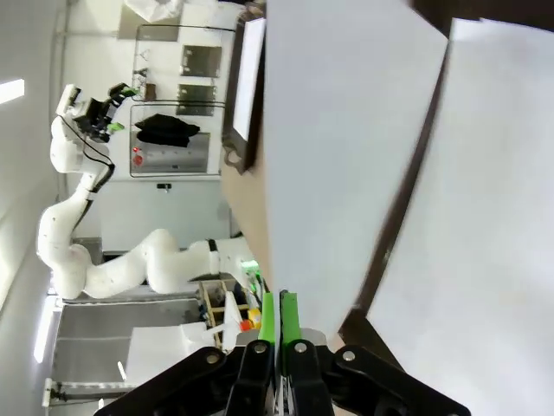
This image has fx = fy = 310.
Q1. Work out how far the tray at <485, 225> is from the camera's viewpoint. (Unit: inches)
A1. 7.2 in

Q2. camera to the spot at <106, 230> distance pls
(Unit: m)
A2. 4.746 m

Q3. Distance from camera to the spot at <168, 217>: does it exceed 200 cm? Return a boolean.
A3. true

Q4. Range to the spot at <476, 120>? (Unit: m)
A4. 0.183 m

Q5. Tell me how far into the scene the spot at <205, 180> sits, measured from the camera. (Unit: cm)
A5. 500.2 cm

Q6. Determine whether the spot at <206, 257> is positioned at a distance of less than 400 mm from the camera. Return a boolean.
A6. false

